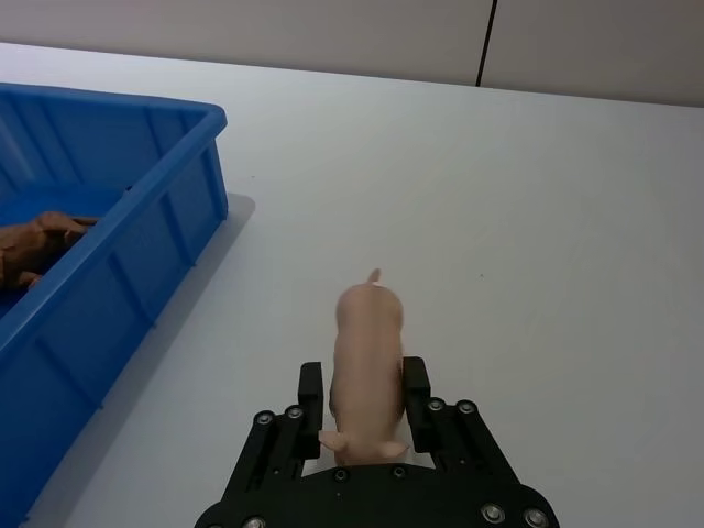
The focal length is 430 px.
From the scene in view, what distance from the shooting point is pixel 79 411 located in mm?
184

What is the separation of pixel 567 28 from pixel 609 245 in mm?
252

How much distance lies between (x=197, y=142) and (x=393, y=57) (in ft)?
1.004

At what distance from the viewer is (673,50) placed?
0.404 m

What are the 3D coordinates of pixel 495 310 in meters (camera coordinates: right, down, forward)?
(0.082, 0.026, 0.243)

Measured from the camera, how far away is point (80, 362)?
0.585ft

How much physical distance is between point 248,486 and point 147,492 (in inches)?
3.36

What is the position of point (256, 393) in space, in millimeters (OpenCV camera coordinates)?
(-44, 61, 204)

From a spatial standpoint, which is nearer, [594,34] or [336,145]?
[336,145]

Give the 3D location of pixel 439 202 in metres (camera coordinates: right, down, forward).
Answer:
(0.065, -0.045, 0.316)

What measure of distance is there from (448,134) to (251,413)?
29.6 cm

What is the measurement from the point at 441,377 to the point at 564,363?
0.065m

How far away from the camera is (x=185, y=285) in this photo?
0.252 meters

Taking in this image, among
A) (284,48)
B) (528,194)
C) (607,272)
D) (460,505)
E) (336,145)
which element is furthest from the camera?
(284,48)

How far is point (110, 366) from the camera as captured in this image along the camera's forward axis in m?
0.200

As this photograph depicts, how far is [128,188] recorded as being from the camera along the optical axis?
312mm

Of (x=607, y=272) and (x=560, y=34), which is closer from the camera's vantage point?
(x=607, y=272)

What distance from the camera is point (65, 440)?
0.587 ft

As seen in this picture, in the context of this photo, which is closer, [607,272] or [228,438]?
[228,438]

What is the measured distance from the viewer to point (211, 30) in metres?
0.482

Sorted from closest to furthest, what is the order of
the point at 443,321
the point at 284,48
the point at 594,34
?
the point at 443,321 → the point at 594,34 → the point at 284,48

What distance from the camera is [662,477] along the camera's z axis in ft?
0.591

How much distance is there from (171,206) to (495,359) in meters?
0.184
